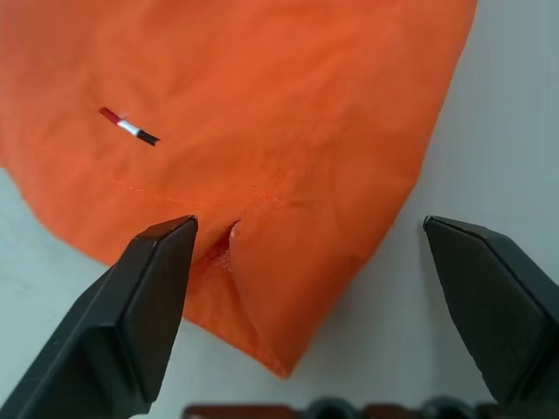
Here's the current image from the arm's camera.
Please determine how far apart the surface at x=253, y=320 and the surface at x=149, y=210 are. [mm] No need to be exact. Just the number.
52
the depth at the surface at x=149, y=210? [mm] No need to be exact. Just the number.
114
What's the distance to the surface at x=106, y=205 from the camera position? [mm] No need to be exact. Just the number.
117
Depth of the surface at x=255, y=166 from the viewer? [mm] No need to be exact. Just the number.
103
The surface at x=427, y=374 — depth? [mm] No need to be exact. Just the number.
98
